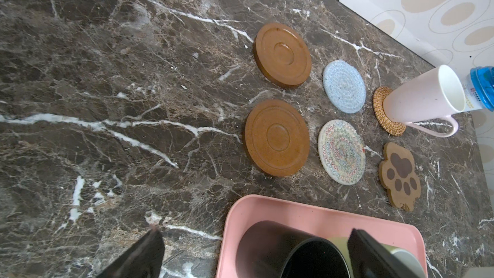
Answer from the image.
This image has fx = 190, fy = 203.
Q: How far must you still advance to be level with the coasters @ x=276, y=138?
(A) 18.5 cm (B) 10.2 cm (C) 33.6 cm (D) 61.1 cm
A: A
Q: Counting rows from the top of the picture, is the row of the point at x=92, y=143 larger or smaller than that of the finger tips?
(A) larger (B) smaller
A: B
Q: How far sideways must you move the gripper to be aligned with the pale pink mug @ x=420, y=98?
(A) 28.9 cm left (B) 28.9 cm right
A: B
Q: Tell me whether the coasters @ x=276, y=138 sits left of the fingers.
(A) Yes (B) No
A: B
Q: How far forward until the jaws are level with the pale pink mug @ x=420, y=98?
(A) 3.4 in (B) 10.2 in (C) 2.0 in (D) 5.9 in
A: B
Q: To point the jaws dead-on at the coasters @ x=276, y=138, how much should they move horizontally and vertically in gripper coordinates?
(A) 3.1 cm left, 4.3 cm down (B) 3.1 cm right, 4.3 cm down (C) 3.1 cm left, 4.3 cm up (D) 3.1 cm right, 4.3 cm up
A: B
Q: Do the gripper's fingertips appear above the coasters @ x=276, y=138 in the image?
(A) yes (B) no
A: B
